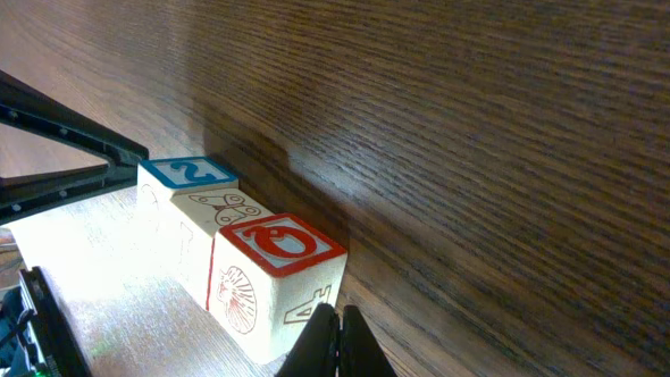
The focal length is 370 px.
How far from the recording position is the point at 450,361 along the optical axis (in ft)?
0.318

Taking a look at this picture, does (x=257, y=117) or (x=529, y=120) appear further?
(x=257, y=117)

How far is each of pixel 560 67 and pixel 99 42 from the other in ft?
0.916

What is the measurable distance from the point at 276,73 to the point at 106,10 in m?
0.178

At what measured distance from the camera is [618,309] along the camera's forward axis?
71 millimetres

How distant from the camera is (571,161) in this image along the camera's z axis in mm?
73

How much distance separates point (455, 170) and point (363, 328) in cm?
4.3

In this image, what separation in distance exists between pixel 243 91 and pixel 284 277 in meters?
0.080

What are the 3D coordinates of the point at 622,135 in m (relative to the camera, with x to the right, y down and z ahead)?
(0.053, -0.010, 0.067)

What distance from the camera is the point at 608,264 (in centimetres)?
7.1

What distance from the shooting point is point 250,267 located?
0.101 m

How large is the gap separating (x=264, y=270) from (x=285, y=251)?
12mm

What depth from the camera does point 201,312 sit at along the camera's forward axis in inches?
7.55

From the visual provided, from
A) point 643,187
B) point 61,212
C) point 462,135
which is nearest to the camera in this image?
point 643,187

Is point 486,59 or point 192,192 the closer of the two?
point 486,59

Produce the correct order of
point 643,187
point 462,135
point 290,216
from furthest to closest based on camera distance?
point 290,216
point 462,135
point 643,187

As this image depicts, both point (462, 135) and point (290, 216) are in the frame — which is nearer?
point (462, 135)

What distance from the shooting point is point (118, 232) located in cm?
26.7

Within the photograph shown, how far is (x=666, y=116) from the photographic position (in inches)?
2.49

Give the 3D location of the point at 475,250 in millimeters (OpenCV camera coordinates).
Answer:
(34, 15, 89)

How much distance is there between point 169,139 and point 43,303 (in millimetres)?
435

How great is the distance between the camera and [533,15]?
75mm

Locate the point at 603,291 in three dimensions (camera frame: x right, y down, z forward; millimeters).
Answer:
(53, 20, 72)
